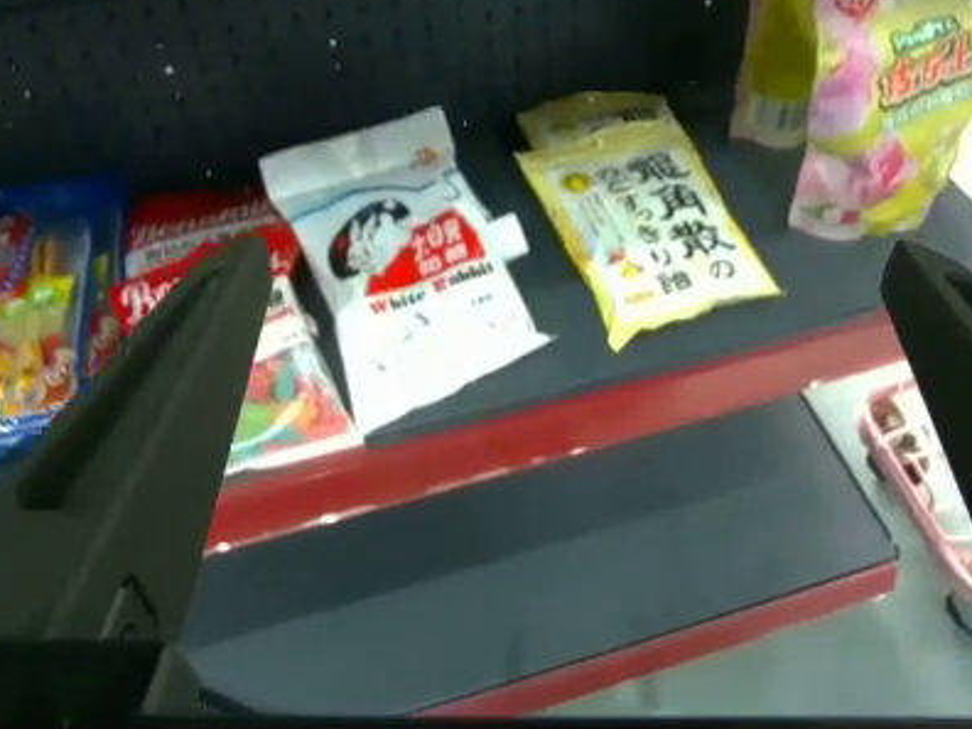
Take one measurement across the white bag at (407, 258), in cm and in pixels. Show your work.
True size ≈ 14.3 cm
Edges: (324, 291), (512, 219)
Size in the image = √((512 − 324)² + (291 − 219)²) = 201 px
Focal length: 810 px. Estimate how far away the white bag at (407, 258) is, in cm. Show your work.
Distance = focal length × true size / size in the image = 810 × 14.3 / 201 = 57.6 cm
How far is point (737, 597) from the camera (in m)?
0.837
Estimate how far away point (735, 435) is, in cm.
95.5
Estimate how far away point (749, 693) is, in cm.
87.8
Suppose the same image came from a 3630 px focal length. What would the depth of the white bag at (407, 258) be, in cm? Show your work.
Distance = focal length × true size / size in the image = 3630 × 14.3 / 201 = 258.3 cm
